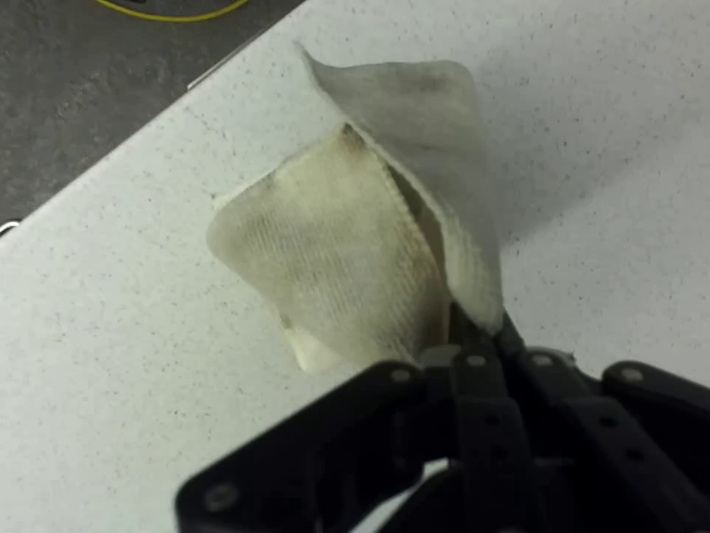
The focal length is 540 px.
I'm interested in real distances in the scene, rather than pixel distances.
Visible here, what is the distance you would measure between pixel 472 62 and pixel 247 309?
225 mm

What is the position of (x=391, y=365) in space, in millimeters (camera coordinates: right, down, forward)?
(8, 22, 122)

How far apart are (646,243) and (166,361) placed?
14.37 inches

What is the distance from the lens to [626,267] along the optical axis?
1.341 ft

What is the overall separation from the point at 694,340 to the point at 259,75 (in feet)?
1.301

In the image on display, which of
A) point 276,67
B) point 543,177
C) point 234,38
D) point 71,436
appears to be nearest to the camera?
point 276,67

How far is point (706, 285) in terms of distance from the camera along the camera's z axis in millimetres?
422

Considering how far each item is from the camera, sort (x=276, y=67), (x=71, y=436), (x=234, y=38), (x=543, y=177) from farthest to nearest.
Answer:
(x=234, y=38) > (x=71, y=436) > (x=543, y=177) > (x=276, y=67)

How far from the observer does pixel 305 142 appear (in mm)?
352

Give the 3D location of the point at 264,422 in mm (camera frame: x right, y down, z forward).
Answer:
(-69, 120, 420)

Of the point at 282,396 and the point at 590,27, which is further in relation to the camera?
the point at 282,396

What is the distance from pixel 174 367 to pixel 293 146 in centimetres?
18.1

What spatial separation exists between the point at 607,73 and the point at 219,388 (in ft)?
1.150

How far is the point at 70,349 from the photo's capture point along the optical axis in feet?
1.259

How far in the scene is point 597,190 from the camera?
384mm

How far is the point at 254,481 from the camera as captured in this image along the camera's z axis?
9.0 centimetres

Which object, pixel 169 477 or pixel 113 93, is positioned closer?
pixel 169 477

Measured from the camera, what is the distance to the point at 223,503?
85 mm

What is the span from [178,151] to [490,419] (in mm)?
301

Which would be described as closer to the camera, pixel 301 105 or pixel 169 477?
pixel 301 105

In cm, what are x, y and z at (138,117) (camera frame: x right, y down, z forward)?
(-46.4, -32.1, 118.6)

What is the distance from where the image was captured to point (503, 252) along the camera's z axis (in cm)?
39.3

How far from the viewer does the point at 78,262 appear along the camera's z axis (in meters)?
0.364
